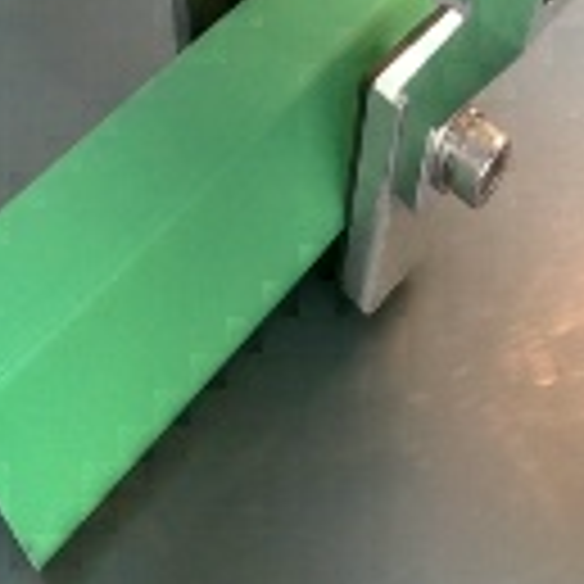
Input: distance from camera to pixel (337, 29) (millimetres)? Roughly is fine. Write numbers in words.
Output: one hundred thirty-seven millimetres
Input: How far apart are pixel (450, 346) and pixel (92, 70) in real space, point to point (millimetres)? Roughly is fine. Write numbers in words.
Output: one hundred eight millimetres
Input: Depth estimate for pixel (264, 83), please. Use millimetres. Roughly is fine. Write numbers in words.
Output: one hundred thirty millimetres
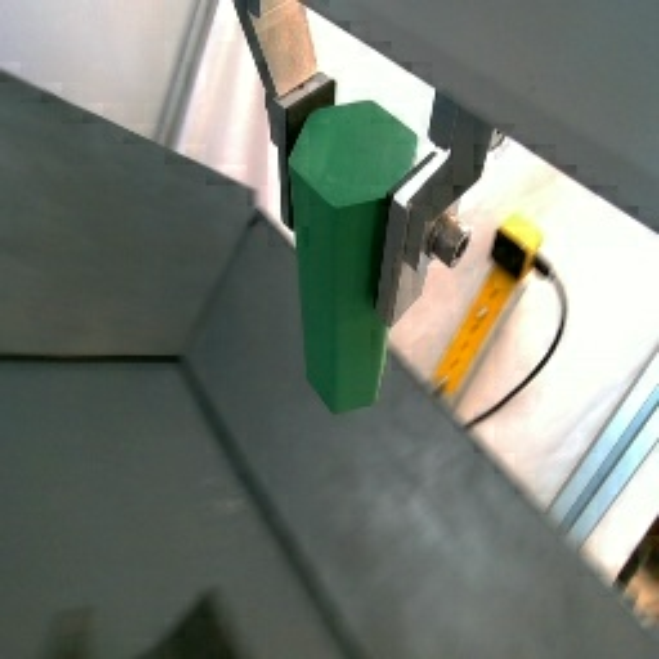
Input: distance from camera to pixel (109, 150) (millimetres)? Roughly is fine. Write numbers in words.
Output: four hundred fifty-seven millimetres
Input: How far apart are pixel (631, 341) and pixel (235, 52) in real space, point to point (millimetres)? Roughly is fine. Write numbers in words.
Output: seven hundred ninety-five millimetres
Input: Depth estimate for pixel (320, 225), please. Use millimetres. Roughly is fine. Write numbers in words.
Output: one hundred twenty-two millimetres
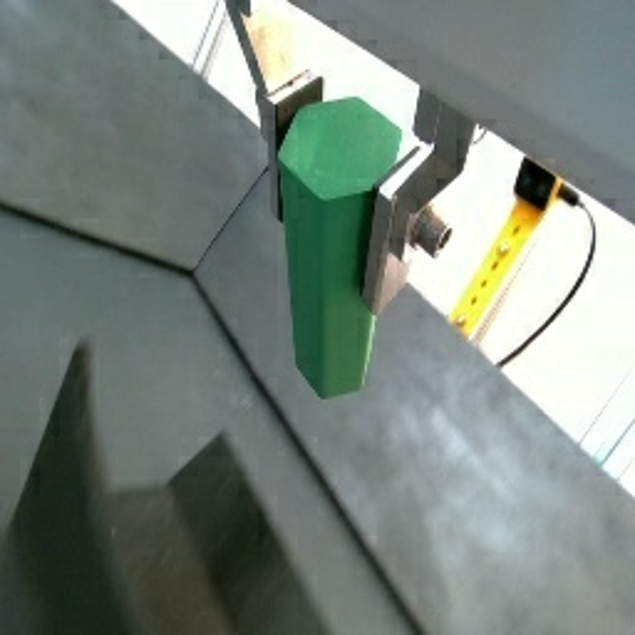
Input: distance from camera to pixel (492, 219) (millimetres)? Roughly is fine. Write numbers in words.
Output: five hundred sixteen millimetres
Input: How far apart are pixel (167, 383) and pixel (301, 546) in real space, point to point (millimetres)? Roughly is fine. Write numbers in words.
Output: one hundred forty-two millimetres
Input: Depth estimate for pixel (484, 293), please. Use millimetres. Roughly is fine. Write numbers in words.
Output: four hundred sixty-eight millimetres
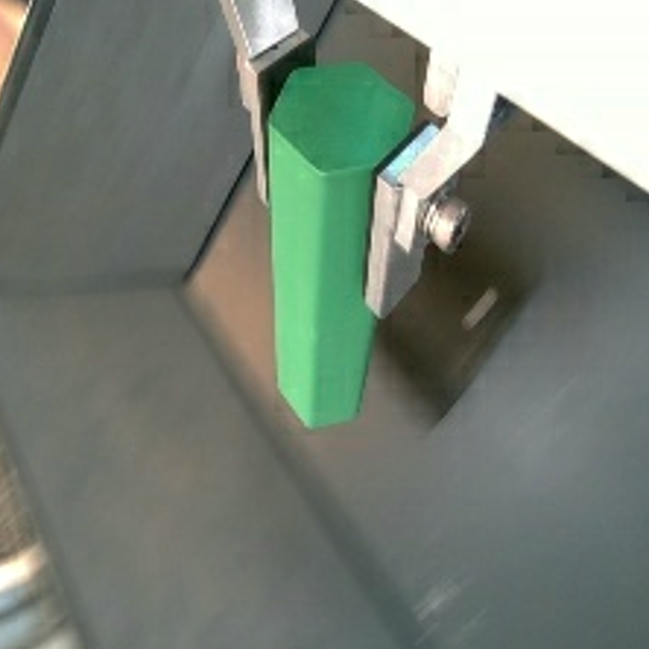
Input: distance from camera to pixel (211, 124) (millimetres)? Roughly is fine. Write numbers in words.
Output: four hundred fifty millimetres
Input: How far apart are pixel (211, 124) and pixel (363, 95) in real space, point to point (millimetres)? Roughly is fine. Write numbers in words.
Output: three hundred sixty-one millimetres
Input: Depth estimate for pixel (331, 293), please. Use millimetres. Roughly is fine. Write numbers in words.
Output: one hundred forty millimetres
